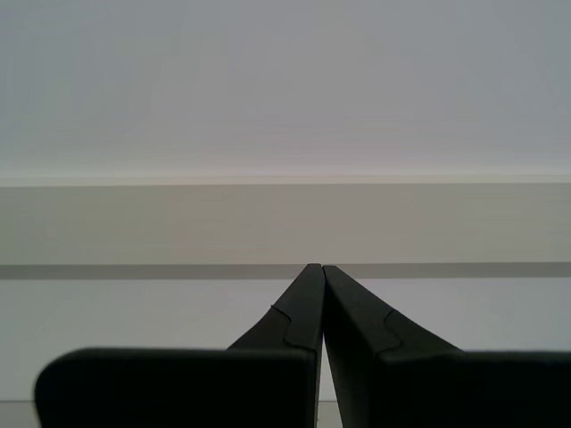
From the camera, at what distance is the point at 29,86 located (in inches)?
11.34

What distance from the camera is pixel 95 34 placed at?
0.275m

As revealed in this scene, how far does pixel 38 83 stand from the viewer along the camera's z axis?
28.7 centimetres

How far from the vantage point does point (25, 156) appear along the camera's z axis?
1.003 feet

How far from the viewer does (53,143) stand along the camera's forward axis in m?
0.301
